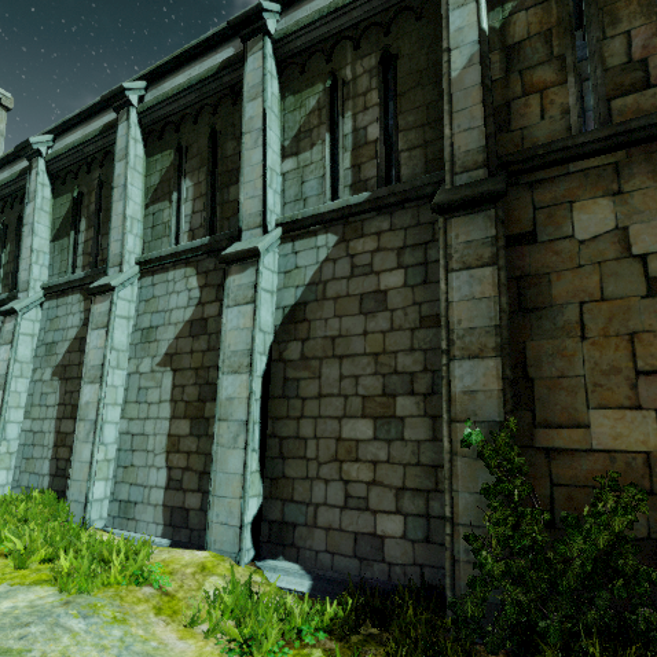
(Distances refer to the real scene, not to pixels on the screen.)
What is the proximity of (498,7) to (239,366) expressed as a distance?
6497 mm

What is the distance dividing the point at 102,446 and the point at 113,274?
3716mm

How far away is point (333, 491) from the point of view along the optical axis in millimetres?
6192

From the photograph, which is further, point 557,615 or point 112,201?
point 112,201

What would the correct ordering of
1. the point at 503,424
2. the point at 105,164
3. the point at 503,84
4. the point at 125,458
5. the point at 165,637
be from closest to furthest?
the point at 165,637 < the point at 503,424 < the point at 503,84 < the point at 125,458 < the point at 105,164

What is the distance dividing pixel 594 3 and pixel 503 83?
128 cm

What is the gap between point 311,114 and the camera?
8224 millimetres

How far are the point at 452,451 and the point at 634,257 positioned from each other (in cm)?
306

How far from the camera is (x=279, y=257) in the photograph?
786 cm

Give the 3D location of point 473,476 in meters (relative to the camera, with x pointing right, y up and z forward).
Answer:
(1.64, -1.71, 5.03)

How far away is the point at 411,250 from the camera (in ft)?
22.1

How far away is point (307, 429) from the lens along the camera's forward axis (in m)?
6.65

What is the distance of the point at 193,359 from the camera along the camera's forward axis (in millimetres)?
8168

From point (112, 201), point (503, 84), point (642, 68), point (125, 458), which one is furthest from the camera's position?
point (112, 201)

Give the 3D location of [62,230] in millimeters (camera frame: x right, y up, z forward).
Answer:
(-7056, 2560, 11424)

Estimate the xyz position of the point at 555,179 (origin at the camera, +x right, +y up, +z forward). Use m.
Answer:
(2.91, 1.89, 6.13)

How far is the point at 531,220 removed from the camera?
6115 mm

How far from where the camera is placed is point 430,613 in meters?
4.86

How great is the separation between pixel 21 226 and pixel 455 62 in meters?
12.2

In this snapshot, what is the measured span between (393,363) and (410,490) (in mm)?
1743

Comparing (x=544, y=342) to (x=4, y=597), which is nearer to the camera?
(x=4, y=597)

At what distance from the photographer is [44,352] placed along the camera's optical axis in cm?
1054

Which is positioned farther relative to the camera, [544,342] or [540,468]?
[544,342]
